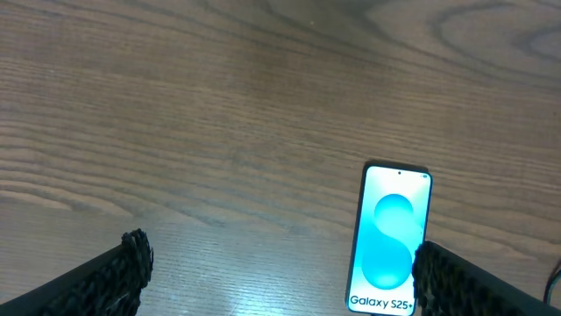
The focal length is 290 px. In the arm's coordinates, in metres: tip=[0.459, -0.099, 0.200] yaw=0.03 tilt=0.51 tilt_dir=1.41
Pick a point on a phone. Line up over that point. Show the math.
Phone: pixel (396, 187)
Going straight down, the gripper lands at: (260, 197)
Error right in the picture ≈ 0.144 m
Error up in the picture ≈ 0.012 m
Picture right, in the arm's axes = (cos(yaw), sin(yaw)) = (cos(0.03), sin(0.03)) = (1.000, 0.030)
Picture up, in the arm's axes = (-sin(yaw), cos(yaw)) = (-0.030, 1.000)
Move = error right × picture right + error up × picture up = 0.144 × (1.000, 0.030) + 0.012 × (-0.030, 1.000) = (0.144, 0.016) m
Goal = tip + move = (0.459, -0.099) + (0.144, 0.016) = (0.603, -0.083) m
Length of the move = √(0.144² + 0.016²) = 0.145 m
Already lined up (within 0.02 m)? 0.145 ≥ 0.02, so no
